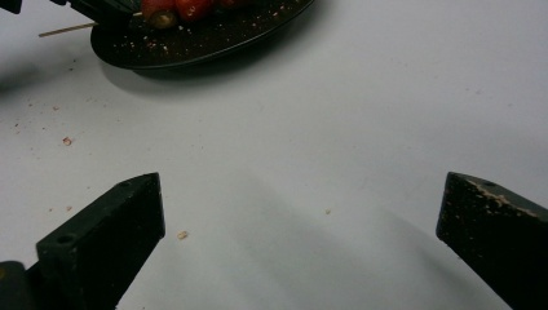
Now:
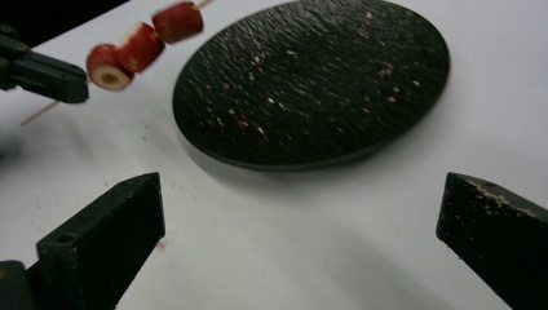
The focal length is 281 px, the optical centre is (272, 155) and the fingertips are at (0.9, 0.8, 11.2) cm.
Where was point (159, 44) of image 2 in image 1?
out of view
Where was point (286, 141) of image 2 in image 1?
[184, 52]
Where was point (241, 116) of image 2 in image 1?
[151, 40]
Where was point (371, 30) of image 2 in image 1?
out of view
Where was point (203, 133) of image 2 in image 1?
[114, 51]
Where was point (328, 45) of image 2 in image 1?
out of view
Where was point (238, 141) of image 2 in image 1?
[143, 55]
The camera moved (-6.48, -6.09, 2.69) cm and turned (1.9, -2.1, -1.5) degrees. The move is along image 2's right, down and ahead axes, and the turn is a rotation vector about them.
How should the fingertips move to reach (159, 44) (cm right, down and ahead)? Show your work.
In image 1: out of view, so can't triangulate
Depth: about 17.5 cm
Right of the camera = (x - centre x) * depth / focal length = (159 - 272) * 17.5 / 281 = -7.0 cm
Down from the camera = (y - centre y) * depth / focal length = (44 - 155) * 17.5 / 281 = -6.9 cm
Offset = (right, down, depth) - fingertips = (-7.0, -6.9, 17.5) - (0.9, 0.8, 11.2) = (-7.9, -7.7, 6.3) cm
Between the fingers? no
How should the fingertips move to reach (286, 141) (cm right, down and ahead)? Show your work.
In image 1: (184, 52)
Lens distortion: small
Without the rotation = (184, 52) rotated by (-1.9, 2.1, 1.5) degrees = (199, 61)
Disparity in x = 199 - 286 = -87 px
Pixels from centre = 199 - 272 = -73 px
Depth = (focal length * move right - pixels from centre * move ahead) / disparity = (281 * (-6.48) - (-73) * 2.69) / (-87) = (-1820.88 - (-196.37)) / (-87) = -1624.51 / (-87) = 18.7 cm
Right of the camera = (x - centre x) * depth / focal length = (286 - 272) * 18.7 / 281 = 0.9 cm
Down from the camera = (y - centre y) * depth / focal length = (141 - 155) * 18.7 / 281 = -0.9 cm
Offset = (right, down, depth) - fingertips = (0.9, -0.9, 18.7) - (0.9, 0.8, 11.2) = (0.0, -1.7, 7.5) cm
Between the fingers? no
